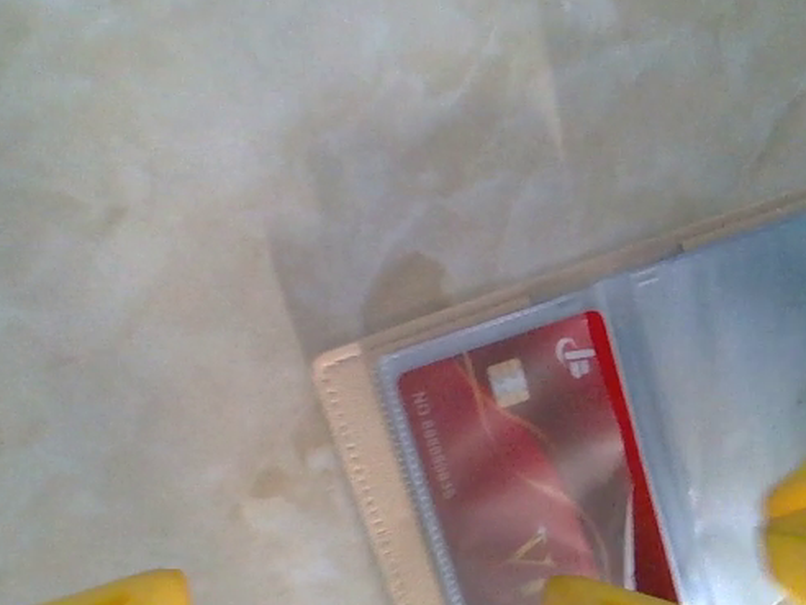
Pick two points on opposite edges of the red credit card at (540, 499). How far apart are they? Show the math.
Actual size ≈ 5.2 cm
Edge pixels: (442, 531), (641, 468)
Apparent size = √((641 - 442)² + (531 - 468)²) = 209 px
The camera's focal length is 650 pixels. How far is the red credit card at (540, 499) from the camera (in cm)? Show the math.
Depth = focal length × actual size / apparent size = 650 × 5.2 / 209 = 16.2 cm
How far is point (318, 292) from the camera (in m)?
0.163
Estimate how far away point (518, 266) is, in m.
0.167
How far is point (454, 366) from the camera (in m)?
0.157
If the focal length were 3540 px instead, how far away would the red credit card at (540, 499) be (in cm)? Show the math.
Depth = focal length × actual size / apparent size = 3540 × 5.2 / 209 = 88.1 cm
